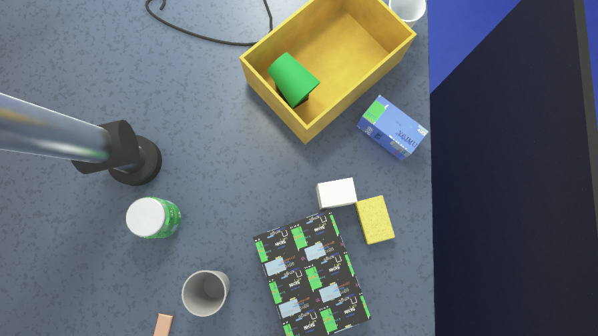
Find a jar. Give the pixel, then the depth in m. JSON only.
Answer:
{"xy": [153, 218], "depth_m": 0.685}

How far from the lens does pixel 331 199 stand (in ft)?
2.369

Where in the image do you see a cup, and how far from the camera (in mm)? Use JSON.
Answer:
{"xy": [205, 292], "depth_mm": 750}

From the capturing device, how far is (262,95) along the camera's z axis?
0.805 meters

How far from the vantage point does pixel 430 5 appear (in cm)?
191.3

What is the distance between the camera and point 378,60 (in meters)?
0.849

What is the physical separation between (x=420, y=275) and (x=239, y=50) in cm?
64.6

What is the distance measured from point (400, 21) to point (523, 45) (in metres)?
0.355

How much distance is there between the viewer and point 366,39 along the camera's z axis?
858 mm

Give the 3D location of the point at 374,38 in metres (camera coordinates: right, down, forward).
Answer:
(0.177, -0.306, 0.857)

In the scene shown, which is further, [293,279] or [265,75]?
[265,75]

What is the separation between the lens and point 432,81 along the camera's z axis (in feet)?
6.028

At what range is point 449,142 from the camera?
126.9cm

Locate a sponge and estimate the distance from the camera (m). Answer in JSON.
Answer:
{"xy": [374, 220], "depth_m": 0.759}

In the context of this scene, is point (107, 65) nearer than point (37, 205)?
No

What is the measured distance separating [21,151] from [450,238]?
46.72 inches

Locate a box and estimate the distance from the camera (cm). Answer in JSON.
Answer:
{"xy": [392, 128], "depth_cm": 74.8}

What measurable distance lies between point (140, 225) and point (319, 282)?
0.355 meters

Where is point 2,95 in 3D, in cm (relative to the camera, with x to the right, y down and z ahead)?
(-32.2, -7.9, 39.4)

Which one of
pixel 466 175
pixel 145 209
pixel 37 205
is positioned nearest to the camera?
pixel 145 209

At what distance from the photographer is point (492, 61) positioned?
1.004 m
